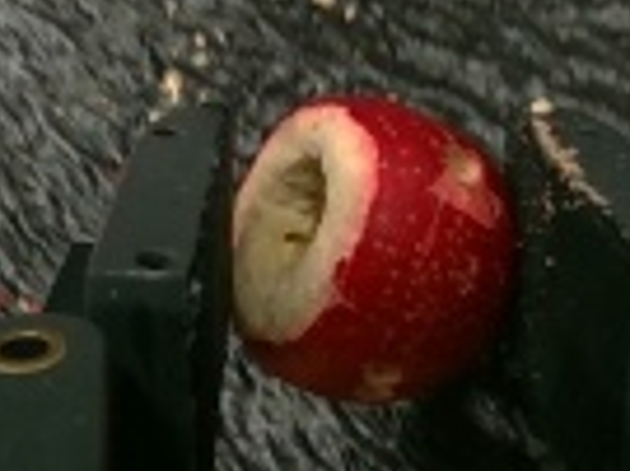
What's the camera's distance to the point at (520, 375)?
[1] 16.4cm
[2] 11.2cm
Answer:
[2] 11.2cm
What distance is there between the point at (562, 170) and the point at (548, 100)?
[1] 3.3cm
[2] 5.1cm
Answer:
[2] 5.1cm
How far is the point at (86, 174) from where the picture was taken?
[1] 11.7cm
[2] 8.2cm
[3] 16.8cm
Answer:
[3] 16.8cm
What's the camera's distance to the point at (380, 81)?
[1] 15.2cm
[2] 9.6cm
[3] 6.1cm
[4] 3.9cm
Answer:
[1] 15.2cm
